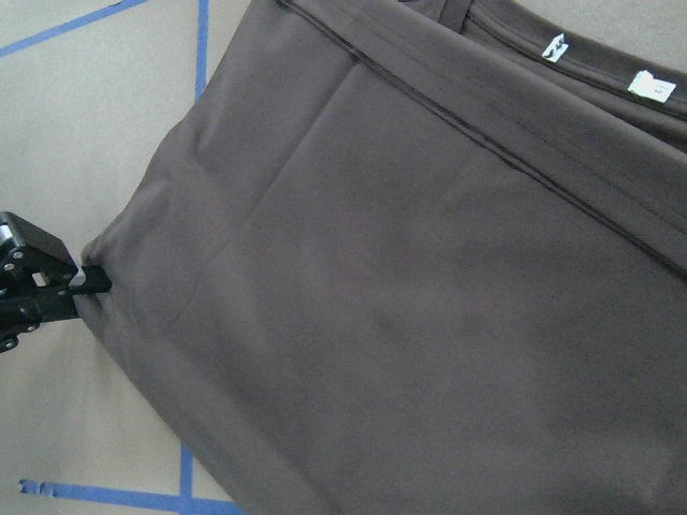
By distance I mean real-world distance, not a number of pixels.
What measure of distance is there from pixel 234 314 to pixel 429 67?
200mm

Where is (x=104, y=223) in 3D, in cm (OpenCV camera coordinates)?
(-19.0, -2.6, 39.3)

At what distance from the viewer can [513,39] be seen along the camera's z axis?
291mm

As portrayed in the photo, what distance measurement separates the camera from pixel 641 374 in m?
0.236

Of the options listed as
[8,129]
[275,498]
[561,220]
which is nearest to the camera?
[561,220]

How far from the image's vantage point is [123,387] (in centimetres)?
35.5

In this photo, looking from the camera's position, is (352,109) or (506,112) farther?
(352,109)

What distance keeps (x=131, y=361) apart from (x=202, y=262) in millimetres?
88

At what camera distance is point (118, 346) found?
36.0cm

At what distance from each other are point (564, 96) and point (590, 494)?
20.4 centimetres

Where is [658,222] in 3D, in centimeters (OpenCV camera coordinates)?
(15.5, -1.7, 24.5)

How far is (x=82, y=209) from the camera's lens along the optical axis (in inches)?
15.92

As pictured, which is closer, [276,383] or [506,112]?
[506,112]

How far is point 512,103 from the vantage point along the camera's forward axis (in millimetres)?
283

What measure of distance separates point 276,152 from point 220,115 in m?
0.061

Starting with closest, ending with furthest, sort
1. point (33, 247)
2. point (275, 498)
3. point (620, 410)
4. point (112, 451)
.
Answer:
1. point (620, 410)
2. point (275, 498)
3. point (33, 247)
4. point (112, 451)

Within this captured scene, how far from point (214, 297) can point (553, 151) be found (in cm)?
22.9

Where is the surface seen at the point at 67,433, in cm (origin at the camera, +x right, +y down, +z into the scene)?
(-20.6, 13.2, 36.7)

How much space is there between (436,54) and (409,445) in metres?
0.232

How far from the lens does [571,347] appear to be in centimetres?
25.1

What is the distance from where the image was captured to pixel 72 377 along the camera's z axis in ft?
1.231

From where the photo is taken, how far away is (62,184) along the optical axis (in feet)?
1.373

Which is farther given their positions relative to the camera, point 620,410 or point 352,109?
point 352,109
